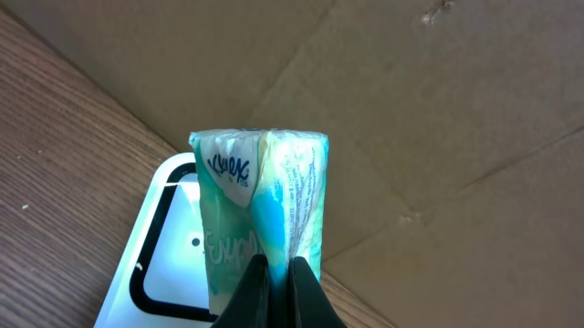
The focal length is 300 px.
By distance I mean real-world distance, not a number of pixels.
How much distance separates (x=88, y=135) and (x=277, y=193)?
0.235 meters

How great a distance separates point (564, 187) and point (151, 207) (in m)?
0.237

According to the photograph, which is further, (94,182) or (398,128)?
(94,182)

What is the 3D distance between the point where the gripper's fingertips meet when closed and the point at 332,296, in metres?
0.218

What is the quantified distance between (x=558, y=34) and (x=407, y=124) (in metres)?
0.080

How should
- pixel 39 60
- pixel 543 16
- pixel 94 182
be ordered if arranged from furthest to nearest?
pixel 39 60 > pixel 94 182 > pixel 543 16

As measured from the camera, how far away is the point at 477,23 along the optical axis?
0.473 feet

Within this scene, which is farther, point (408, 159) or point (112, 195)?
point (112, 195)

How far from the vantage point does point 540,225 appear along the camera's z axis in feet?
0.620

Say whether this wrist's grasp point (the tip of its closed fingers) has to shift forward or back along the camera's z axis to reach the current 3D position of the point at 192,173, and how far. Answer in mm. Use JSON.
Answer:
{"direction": "forward", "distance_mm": 83}

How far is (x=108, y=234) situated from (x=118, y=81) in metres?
0.147

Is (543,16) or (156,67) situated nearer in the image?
(543,16)

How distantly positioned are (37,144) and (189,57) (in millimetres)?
133

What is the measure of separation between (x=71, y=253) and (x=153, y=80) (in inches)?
5.87

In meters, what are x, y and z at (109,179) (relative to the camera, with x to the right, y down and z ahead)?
(-0.145, 0.014, 0.237)

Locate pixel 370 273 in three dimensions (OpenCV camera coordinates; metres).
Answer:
(0.078, 0.107, 0.282)

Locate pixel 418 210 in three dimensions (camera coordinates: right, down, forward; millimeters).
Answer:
(96, 36, 220)

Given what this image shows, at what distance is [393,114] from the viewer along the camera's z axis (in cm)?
18.7

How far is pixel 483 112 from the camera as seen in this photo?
166 mm

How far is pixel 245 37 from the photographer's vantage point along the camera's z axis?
200 millimetres

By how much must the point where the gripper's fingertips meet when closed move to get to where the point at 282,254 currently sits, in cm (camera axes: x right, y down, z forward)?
(-0.2, -0.8, -0.9)

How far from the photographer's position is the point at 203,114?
0.256 meters

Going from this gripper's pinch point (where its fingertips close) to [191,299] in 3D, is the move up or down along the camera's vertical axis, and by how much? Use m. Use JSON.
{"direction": "down", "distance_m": 0.039}

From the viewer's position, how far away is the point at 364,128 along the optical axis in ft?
0.659

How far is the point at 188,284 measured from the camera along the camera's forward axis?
160mm

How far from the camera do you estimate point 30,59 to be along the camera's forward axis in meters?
0.257

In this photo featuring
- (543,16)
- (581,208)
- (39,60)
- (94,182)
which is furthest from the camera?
(39,60)
